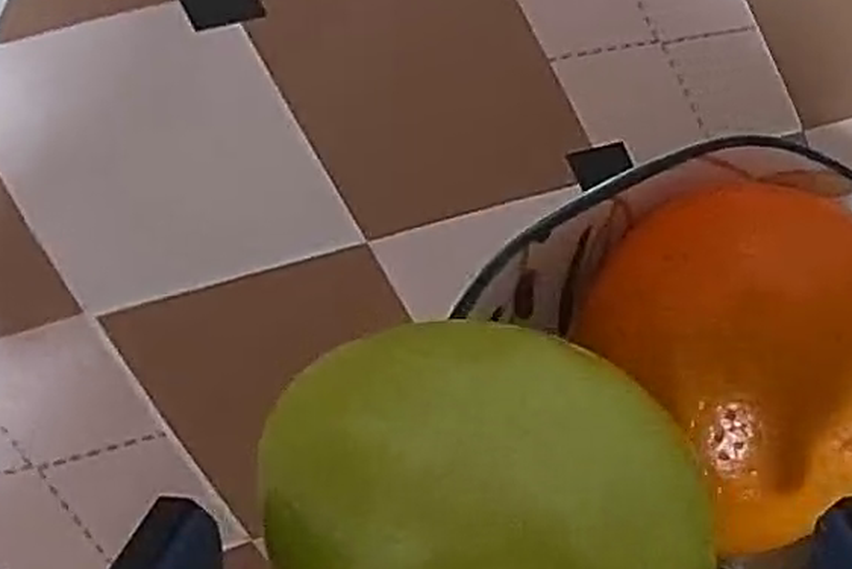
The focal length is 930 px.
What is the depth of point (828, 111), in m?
0.203
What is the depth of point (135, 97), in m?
0.145
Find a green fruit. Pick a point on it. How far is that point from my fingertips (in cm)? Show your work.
Where the fingertips would meet: pixel (511, 497), depth: about 13.1 cm
Green fruit: pixel (484, 515), depth: about 9.4 cm
Forward = object depth - fingertip depth = 9.4 - 13.1 = -3.7 cm
Right of the fingertips: about -0.3 cm
Down from the fingertips: about -0.8 cm
Distance = sqrt(forward^2 + right^2 + down^2) = sqrt((-3.7)^2 + (-0.3)^2 + (-0.8)^2) = 3.8 cm
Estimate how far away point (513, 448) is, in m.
0.096
